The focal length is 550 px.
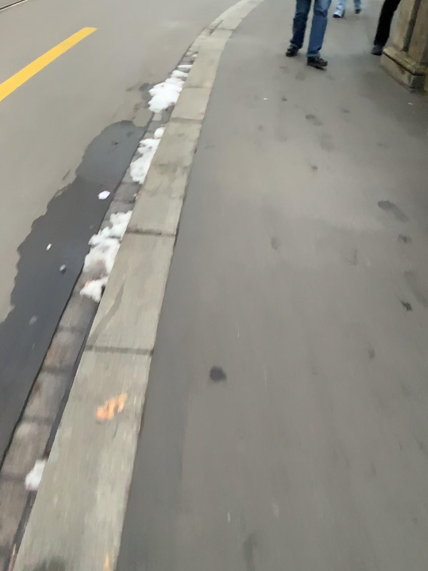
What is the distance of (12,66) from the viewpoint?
490 centimetres

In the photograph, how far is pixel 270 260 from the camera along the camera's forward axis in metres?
2.43

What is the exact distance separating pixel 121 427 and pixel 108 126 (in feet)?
9.15

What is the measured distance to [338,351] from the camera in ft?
6.47

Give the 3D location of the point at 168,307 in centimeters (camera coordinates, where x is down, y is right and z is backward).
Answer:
(8, -17, -212)

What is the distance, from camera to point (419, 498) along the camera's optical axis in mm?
1508

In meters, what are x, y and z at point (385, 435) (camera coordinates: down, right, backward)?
(0.45, 0.51, -1.67)

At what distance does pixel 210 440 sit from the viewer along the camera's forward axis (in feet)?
5.30

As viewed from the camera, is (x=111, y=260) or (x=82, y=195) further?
(x=82, y=195)

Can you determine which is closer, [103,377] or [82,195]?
[103,377]

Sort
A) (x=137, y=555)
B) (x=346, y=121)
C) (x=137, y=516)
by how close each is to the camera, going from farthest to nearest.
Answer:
(x=346, y=121) → (x=137, y=516) → (x=137, y=555)

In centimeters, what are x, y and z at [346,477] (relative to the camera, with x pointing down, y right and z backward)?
(53, 37, -154)

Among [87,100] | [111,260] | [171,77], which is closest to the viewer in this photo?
[111,260]

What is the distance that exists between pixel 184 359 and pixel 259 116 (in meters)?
2.60

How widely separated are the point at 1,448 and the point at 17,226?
135 cm

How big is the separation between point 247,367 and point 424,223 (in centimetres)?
142

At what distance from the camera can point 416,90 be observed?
466cm

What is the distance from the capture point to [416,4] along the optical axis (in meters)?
4.50

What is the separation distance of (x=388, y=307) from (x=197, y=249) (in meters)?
0.84

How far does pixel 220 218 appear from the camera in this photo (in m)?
2.72

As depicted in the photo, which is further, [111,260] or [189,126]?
[189,126]

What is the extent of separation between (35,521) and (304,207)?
2001mm

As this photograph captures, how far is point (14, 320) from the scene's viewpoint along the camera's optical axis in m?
2.13
